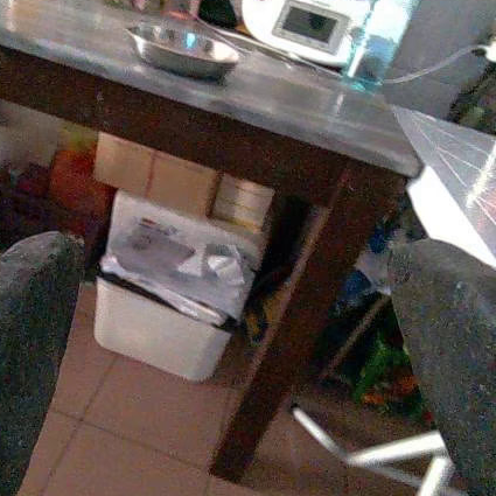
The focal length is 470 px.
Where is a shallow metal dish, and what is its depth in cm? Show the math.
Position in the image: (169, 56)
Opposite edges: (131, 36), (234, 66)
Size in the image = √((234 - 131)² + (66 - 36)²) = 107 px
True size ≈ 12.8 cm
Distance from the camera = focal length × true size / size in the image = 470 × 12.8 / 107 = 56.2 cm
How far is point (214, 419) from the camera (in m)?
1.013
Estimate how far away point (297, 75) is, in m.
0.779
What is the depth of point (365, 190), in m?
0.554
